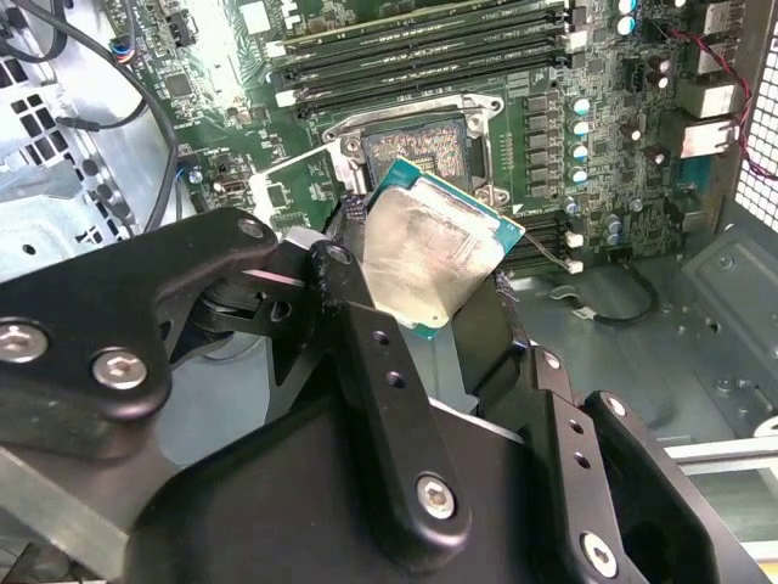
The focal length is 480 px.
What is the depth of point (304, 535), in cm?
5.7
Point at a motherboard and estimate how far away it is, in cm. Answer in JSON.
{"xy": [585, 122], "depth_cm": 26.3}
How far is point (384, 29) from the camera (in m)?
0.240
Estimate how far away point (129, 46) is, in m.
0.238
